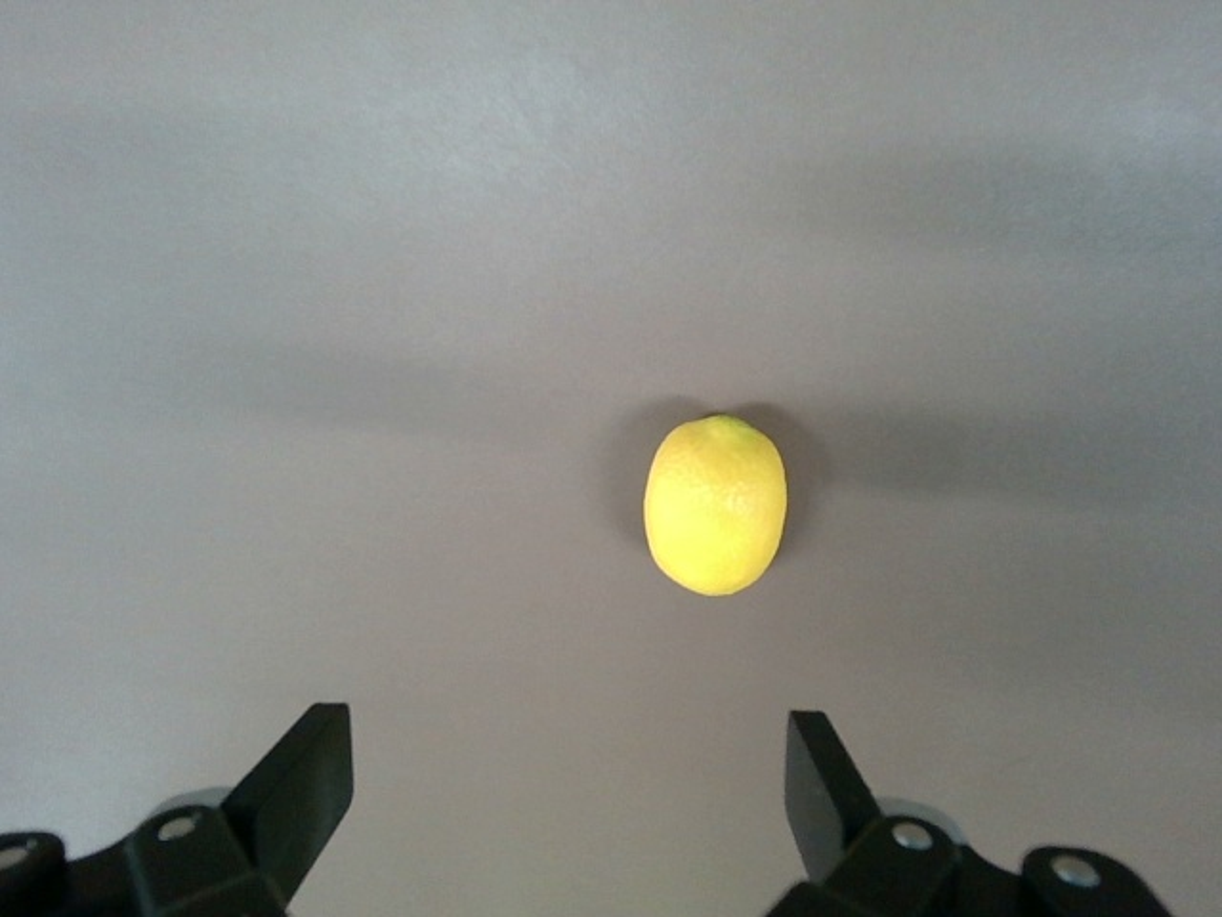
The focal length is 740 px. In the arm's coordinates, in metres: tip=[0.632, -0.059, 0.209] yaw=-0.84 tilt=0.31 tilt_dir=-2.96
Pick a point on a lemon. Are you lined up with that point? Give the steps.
Lemon: pixel (715, 491)
Going straight down, the gripper lands at: (656, 475)
Gap right in the picture ~ 0.025 m
Gap up in the picture ~ -0.002 m
Picture right, in the arm's axes = (cos(yaw), sin(yaw)) = (cos(-0.84), sin(-0.84)) = (0.667, -0.745)
Picture up, in the arm's axes = (-sin(yaw), cos(yaw)) = (0.745, 0.667)
Move = gap right * picture right + gap up * picture up = 0.025 * (0.667, -0.745) + (-0.002) * (0.745, 0.667) = (0.015, -0.020) m
New position = tip + move = (0.632, -0.059) + (0.015, -0.020) = (0.647, -0.079) m
Length of the move = sqrt(0.015**2 + (-0.020)**2) = 0.025 m
Lined up (within 0.02 m)? 0.025 >= 0.02, so no
